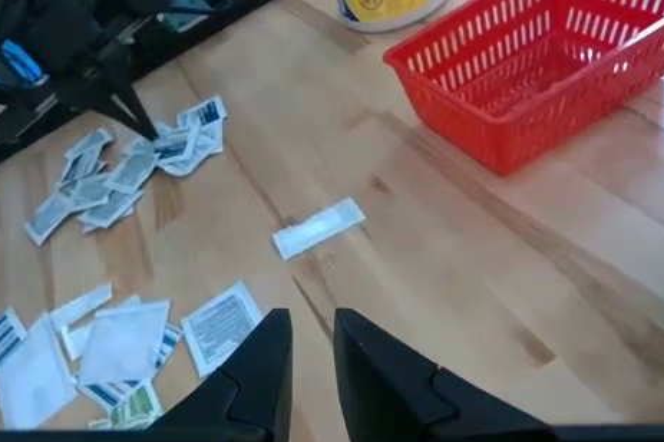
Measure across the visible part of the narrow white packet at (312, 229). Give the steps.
Real span: about 6.1 cm
Edges: (277, 248), (358, 207)
Span in the image = sqrt((358 - 277)^2 + (248 - 207)^2) = 91 px
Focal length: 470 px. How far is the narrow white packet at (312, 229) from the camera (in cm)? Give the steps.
Distance = focal length * real span / span in the image = 470 * 6.1 / 91 = 31.5 cm
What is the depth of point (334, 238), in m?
0.307
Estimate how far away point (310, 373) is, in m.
0.255
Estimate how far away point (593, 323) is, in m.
0.218
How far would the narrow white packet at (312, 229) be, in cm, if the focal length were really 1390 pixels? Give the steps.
Distance = focal length * real span / span in the image = 1390 * 6.1 / 91 = 93.2 cm
